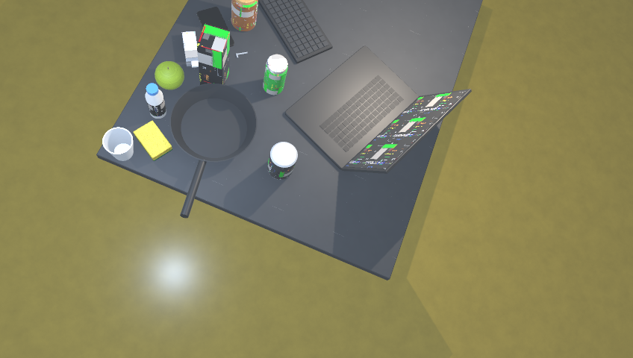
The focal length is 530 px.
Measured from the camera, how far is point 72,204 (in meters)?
2.059

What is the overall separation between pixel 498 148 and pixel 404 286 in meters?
0.811

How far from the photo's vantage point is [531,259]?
2306mm

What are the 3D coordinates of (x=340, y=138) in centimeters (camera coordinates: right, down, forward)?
(7.1, -12.0, 155.8)

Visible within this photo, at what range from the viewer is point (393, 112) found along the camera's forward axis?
5.299ft

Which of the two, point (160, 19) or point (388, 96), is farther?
point (160, 19)

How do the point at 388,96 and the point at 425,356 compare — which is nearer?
the point at 388,96

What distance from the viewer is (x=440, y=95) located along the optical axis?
5.068 ft

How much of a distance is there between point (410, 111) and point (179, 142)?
678 millimetres

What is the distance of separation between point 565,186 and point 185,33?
183.6cm

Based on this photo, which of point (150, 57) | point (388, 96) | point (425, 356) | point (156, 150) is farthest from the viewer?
point (150, 57)

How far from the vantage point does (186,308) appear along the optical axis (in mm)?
2009

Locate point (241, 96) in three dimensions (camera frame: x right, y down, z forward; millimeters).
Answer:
(-215, -237, 1518)

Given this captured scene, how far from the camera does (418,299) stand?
2.168 meters

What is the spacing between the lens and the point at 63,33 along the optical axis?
227.7 centimetres

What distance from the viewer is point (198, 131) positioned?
150.1 centimetres

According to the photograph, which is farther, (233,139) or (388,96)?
(388,96)

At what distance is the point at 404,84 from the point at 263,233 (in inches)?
34.19

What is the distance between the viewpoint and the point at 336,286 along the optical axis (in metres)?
2.129

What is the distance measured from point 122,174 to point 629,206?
227.6 centimetres

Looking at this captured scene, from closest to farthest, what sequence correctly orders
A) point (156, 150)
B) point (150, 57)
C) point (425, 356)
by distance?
point (156, 150) < point (425, 356) < point (150, 57)

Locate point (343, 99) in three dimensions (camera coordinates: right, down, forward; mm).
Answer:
(82, -241, 1601)

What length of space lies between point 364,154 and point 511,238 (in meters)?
1.135
